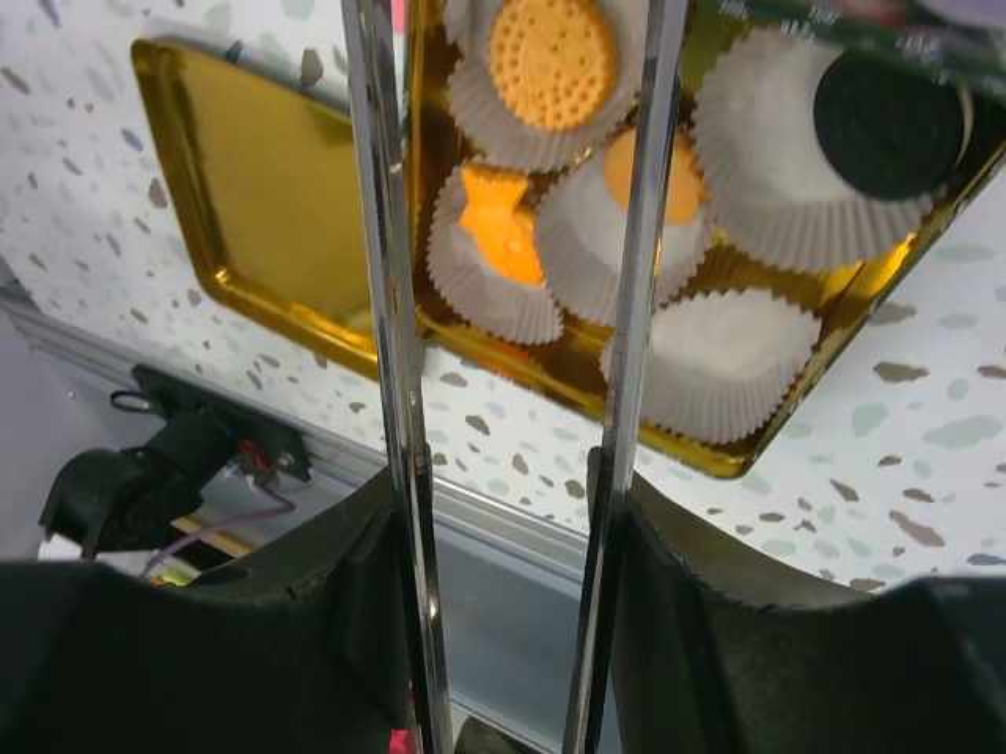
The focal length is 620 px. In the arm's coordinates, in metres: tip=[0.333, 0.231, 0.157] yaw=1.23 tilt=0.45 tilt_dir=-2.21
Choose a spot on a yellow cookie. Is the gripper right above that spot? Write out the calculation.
Yellow cookie: at (554, 47)
Where the gripper would land: (655, 223)
Gap right in the picture ≈ -0.044 m
Gap up in the picture ≈ 0.056 m
Picture right, in the arm's axes = (cos(yaw), sin(yaw)) = (cos(1.23), sin(1.23)) = (0.334, 0.942)
Picture up, in the arm's axes = (-sin(yaw), cos(yaw)) = (-0.942, 0.334)
Move = gap right × picture right + gap up × picture up = -0.044 × (0.334, 0.942) + 0.056 × (-0.942, 0.334) = (-0.067, -0.023) m
New position = tip + move = (0.333, 0.231) + (-0.067, -0.023) = (0.266, 0.208) m
Length of the move = √((-0.067)² + (-0.023)²) = 0.071 m
Lined up (within 0.02 m)? 0.071 ≥ 0.02, so no
